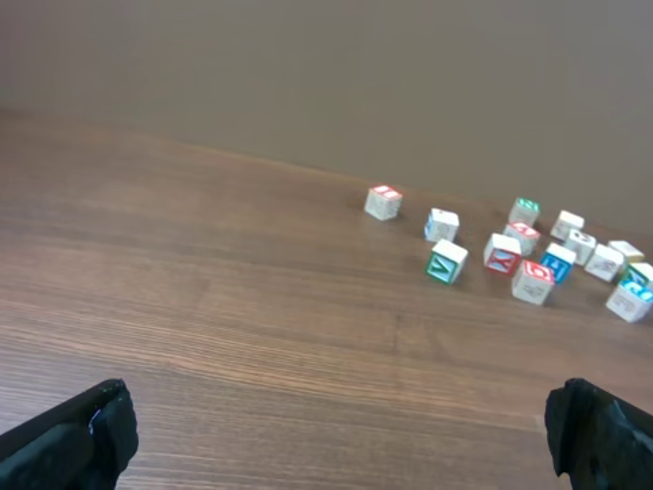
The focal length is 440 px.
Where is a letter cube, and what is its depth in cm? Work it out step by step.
Pixel: (502, 249)
Edge pixels: (485, 248), (518, 259)
Size in the image = √((518 − 485)² + (259 − 248)²) = 35 px
Real size ≈ 3.8 cm
Depth = focal length × real size ÷ size in the image = 440 × 3.8 ÷ 35 = 47.8 cm
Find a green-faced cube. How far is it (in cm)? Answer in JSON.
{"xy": [641, 272], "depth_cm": 49.4}
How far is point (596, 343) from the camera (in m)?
0.420
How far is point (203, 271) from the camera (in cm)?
38.6
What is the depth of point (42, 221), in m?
0.397
